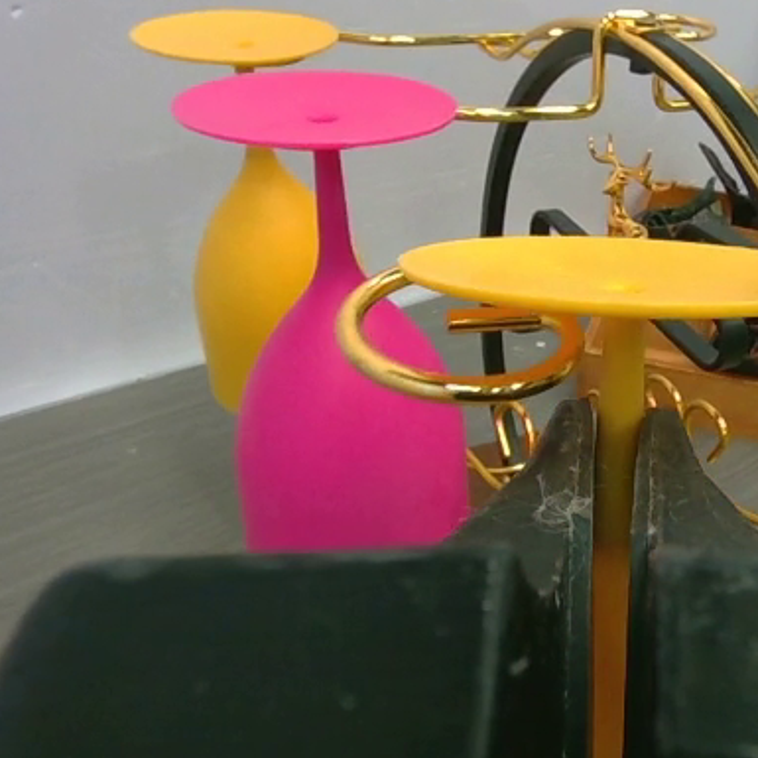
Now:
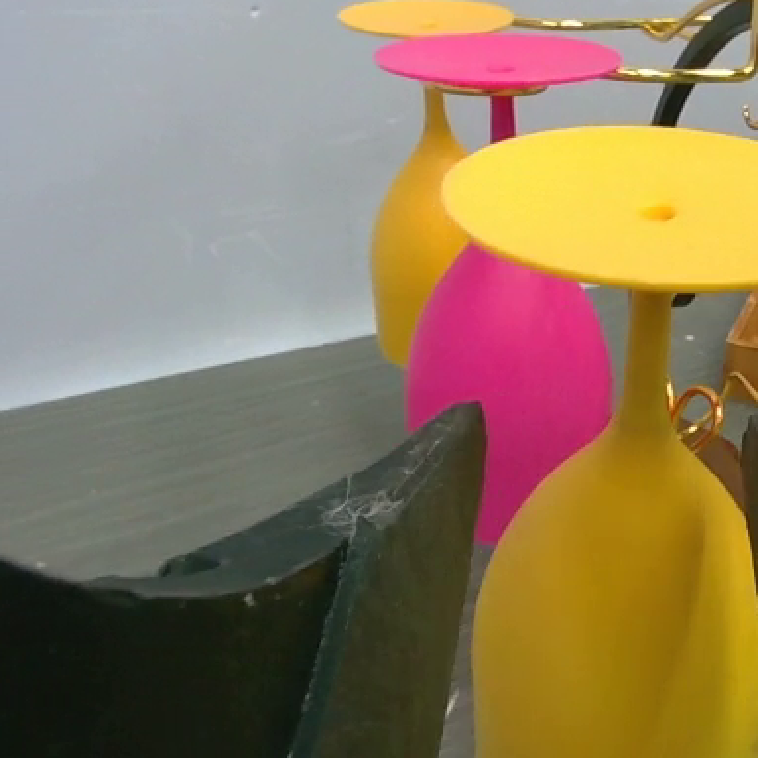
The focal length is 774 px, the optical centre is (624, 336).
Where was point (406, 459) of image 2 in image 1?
on the gripper
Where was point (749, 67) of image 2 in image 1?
[591, 104]
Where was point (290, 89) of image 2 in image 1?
[73, 100]
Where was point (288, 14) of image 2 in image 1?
[63, 15]
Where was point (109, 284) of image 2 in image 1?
out of view
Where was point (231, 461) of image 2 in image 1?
[33, 530]
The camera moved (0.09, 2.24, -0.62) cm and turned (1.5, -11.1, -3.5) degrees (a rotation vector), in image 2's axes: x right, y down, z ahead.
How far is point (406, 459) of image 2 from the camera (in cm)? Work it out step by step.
Match in image 1: it moves with the camera, so can't triangulate
Estimated depth ≈ 11.2 cm
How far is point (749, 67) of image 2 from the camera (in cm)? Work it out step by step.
Match in image 1: (591, 104)
Lens distortion: small
With the camera's turn undone = (591, 104) rotated by (-1.5, 11.1, 3.5) degrees = (755, 126)
Shift in y = 126 − 67 = 59 px
Pixels from centre = 126 − 336 = -210 px
Depth = (focal length × move down − pixels from centre × move ahead) ÷ shift = (774 × 2.24 − (-210) × (-0.62)) ÷ 59 = (1733.76 − 130.2) ÷ 59 = 1603.56 ÷ 59 = 27.2 cm
